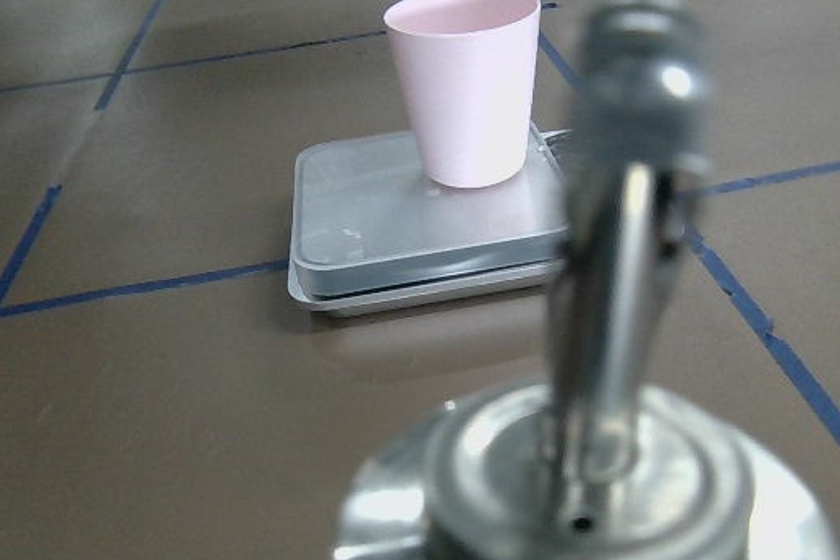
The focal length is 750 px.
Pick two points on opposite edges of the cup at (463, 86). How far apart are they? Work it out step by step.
Actual size ~ 6.5 cm
Opposite edges: (402, 86), (533, 86)
Apparent size = 533 - 402 = 131 px
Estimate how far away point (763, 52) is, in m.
0.60
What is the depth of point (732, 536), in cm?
14.3
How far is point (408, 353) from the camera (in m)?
0.36
